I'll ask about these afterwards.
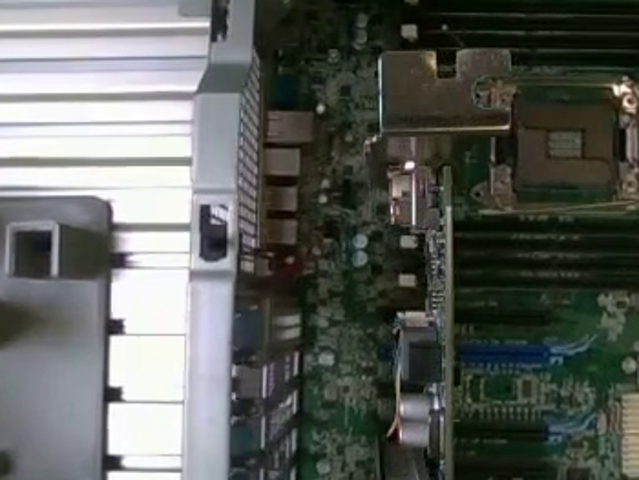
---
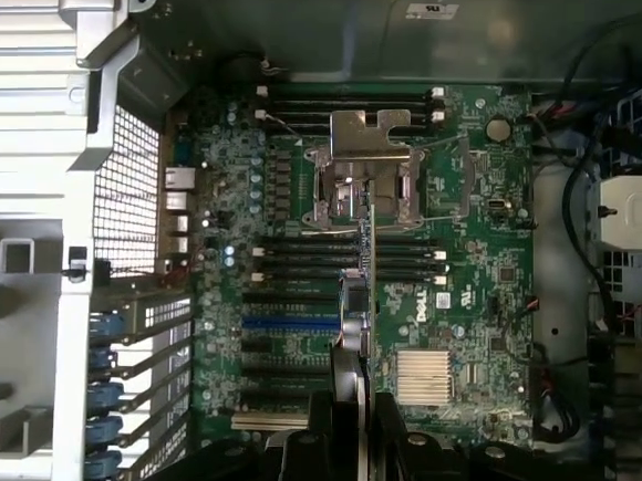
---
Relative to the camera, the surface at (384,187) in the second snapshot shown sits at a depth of 371 millimetres.
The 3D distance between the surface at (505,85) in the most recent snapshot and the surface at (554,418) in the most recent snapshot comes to 284 millimetres.
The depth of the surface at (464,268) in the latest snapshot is 367 millimetres.
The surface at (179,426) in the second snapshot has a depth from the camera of 347 millimetres.
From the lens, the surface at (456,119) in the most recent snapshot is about 374 millimetres away.
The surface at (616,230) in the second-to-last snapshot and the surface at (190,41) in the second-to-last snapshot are 273 millimetres apart.
